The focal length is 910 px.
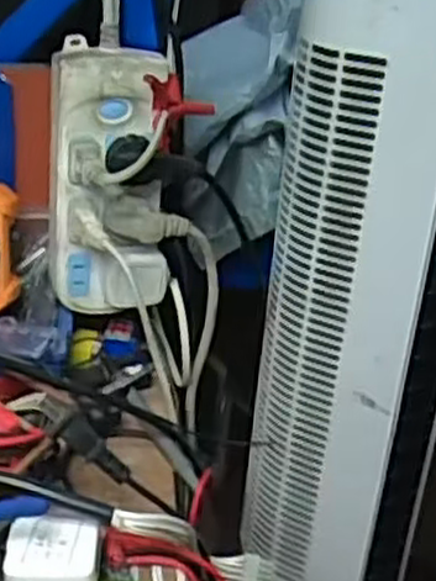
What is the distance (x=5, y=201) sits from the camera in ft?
1.920

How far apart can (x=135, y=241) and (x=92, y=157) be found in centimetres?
6.6

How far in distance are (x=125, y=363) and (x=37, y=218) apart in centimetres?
12.3

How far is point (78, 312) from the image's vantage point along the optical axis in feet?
2.109

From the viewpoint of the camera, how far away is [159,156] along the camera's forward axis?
0.589 m

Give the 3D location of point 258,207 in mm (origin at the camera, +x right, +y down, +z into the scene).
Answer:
(32, -67, 740)

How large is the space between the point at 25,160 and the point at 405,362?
0.978ft

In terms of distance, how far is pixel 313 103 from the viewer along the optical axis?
0.764 metres

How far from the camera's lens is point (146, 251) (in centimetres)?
61.4

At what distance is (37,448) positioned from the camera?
502mm

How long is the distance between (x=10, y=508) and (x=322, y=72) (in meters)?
0.454

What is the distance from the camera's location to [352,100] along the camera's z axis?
75.6 centimetres

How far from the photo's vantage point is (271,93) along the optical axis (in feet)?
2.497

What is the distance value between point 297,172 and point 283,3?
136mm

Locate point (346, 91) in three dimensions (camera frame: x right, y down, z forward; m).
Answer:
(0.103, -0.162, 0.755)

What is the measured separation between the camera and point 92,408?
60.6 centimetres

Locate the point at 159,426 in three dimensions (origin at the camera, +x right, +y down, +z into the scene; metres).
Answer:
(-0.038, 0.088, 0.595)
